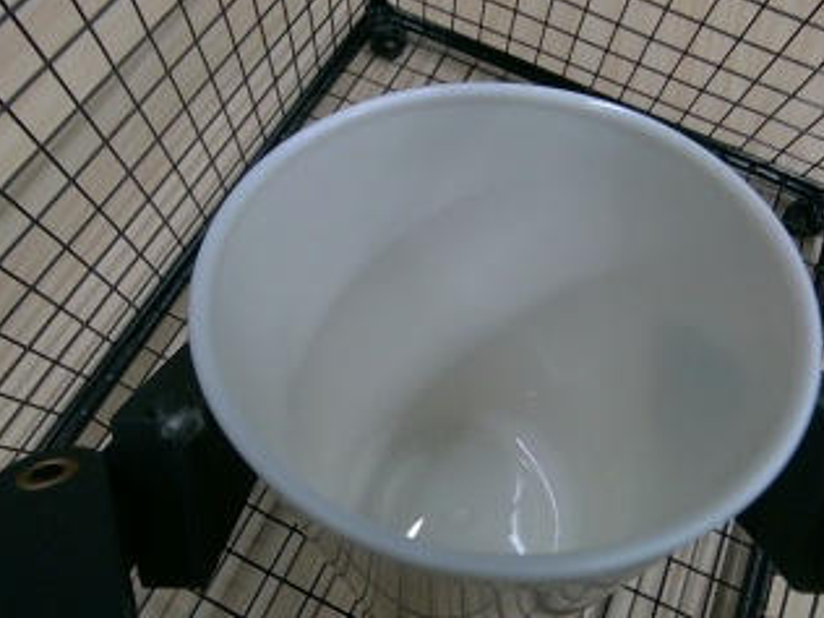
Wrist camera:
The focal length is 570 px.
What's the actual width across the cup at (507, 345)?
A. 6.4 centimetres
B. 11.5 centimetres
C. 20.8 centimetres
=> A
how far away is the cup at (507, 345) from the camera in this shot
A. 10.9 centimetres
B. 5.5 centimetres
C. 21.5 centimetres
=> A
